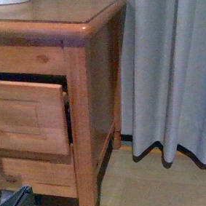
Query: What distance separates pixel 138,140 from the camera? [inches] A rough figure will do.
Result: 37
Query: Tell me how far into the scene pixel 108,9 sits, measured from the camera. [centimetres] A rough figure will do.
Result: 61
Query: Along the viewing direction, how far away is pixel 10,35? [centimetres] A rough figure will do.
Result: 50
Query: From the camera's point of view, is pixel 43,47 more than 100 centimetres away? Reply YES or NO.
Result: NO
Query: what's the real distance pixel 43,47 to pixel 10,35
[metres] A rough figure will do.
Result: 0.05
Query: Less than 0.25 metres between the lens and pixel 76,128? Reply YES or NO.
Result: NO
